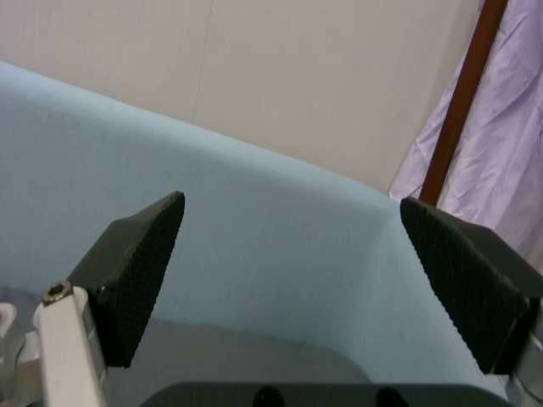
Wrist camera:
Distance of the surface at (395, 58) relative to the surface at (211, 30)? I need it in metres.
0.550 metres.
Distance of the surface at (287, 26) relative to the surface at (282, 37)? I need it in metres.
0.025 metres.
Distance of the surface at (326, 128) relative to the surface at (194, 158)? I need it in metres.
0.578 metres.
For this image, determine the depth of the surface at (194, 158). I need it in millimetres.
363 millimetres.
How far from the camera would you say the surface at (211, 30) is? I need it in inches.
29.2 inches.
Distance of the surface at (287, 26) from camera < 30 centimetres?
No.
